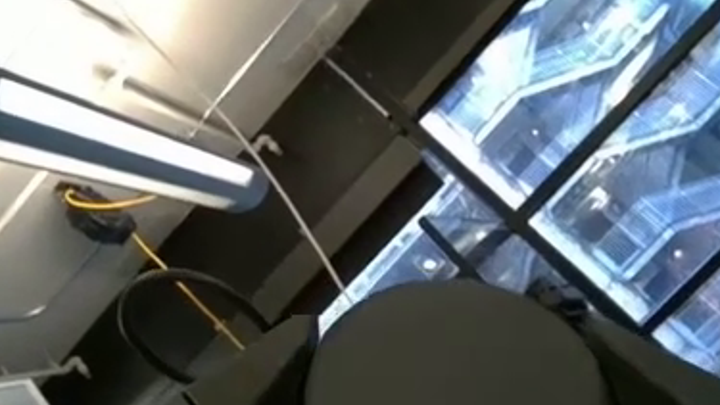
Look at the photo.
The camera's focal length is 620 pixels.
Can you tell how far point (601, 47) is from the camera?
307 cm, roughly.
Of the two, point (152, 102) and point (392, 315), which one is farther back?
Point (152, 102) sits farther back.
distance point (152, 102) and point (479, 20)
Best guess: 156 cm.
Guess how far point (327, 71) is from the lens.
Somewhere near 312 cm.
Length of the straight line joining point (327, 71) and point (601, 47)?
I get 137 cm.
